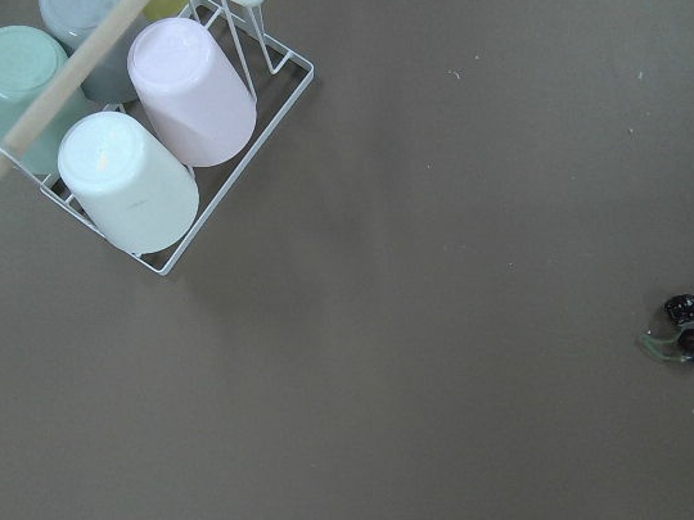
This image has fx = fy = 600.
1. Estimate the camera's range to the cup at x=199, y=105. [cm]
38.0
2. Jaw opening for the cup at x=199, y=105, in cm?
6.3
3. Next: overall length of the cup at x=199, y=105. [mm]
100
